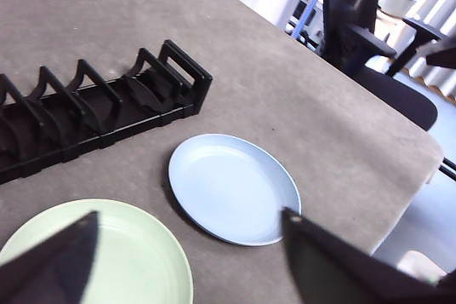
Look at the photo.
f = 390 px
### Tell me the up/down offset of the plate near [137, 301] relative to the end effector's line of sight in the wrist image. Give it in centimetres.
22.7 down

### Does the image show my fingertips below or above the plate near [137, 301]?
above

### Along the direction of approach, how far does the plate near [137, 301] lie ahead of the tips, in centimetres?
21.0

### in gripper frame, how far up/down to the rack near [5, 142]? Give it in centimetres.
9.6 down

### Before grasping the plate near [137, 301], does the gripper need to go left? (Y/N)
Y

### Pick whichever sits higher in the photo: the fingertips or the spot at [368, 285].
the fingertips

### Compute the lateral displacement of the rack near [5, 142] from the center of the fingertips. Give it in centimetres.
22.9 to the left

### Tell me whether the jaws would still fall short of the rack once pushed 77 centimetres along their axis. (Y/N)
N

